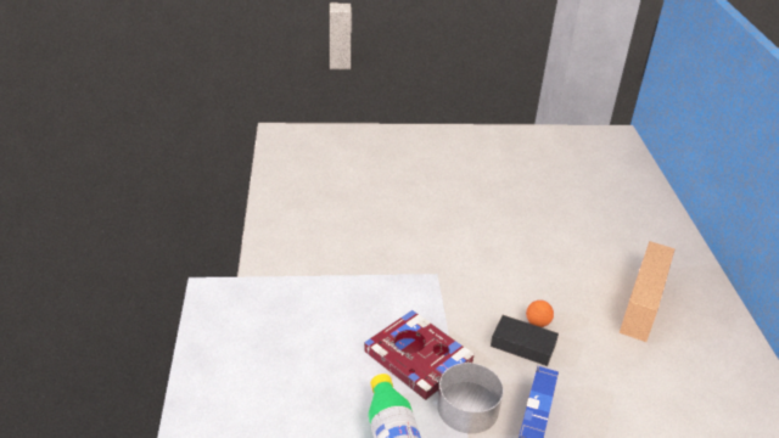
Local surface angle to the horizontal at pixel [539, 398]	0°
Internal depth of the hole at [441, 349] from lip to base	1.3 centimetres
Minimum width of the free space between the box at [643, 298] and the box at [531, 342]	10.7 centimetres
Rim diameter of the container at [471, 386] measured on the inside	8.4 centimetres
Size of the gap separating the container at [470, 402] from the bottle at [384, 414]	4.3 centimetres
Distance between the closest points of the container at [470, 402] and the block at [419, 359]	0.7 centimetres
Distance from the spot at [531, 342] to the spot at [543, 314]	5.6 centimetres
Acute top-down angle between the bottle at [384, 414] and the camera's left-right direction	77°
